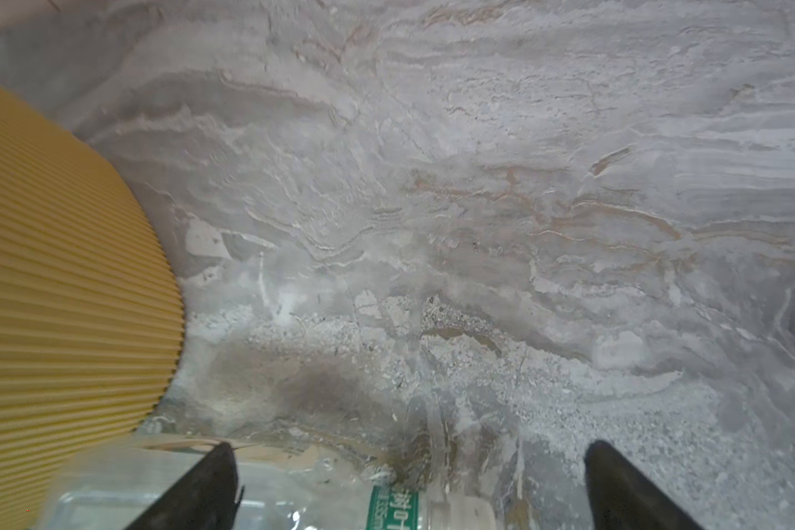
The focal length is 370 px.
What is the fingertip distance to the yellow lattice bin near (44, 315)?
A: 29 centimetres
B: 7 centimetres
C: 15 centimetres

C

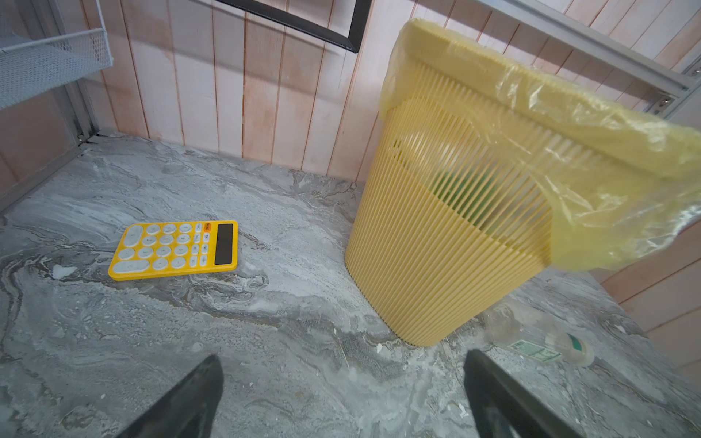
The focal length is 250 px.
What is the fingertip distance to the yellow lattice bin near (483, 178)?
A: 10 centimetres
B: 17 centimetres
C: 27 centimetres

B

